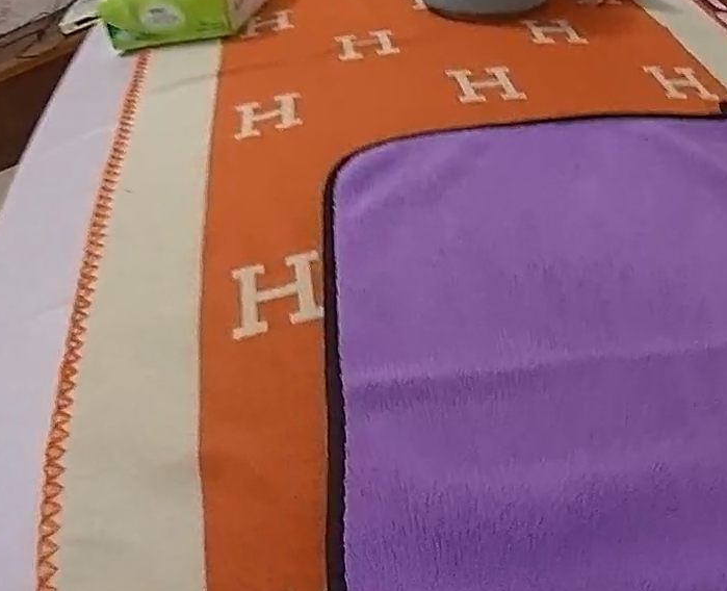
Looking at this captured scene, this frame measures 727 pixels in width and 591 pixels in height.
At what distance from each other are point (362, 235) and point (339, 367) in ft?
0.27

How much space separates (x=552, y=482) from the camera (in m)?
0.23

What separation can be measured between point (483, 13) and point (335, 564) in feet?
1.49

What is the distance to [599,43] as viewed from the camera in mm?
470

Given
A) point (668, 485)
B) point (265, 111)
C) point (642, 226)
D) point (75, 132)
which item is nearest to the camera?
point (668, 485)

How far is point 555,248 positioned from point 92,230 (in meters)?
0.28

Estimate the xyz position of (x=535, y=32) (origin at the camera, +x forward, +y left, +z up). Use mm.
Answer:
(486, -134, 223)

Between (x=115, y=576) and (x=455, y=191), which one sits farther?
(x=455, y=191)

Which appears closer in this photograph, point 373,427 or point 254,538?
point 254,538

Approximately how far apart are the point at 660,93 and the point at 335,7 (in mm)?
300

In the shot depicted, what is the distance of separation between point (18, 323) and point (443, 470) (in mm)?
262

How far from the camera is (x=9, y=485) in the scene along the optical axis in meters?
0.27

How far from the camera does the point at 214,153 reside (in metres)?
0.41

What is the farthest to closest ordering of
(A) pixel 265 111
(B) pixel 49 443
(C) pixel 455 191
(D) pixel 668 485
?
(A) pixel 265 111 → (C) pixel 455 191 → (B) pixel 49 443 → (D) pixel 668 485

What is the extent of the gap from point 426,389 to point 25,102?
203.9 cm

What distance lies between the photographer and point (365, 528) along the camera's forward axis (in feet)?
0.74

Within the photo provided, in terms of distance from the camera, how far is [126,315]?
325mm

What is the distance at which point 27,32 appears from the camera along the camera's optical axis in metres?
1.90

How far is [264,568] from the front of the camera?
22.4 centimetres

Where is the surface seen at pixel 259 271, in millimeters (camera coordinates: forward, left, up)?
(331, 54, 14)

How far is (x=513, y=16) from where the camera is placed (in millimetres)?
511

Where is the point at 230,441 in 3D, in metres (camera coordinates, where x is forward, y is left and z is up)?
(0.264, 0.057, -0.061)

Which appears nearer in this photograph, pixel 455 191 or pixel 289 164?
pixel 455 191
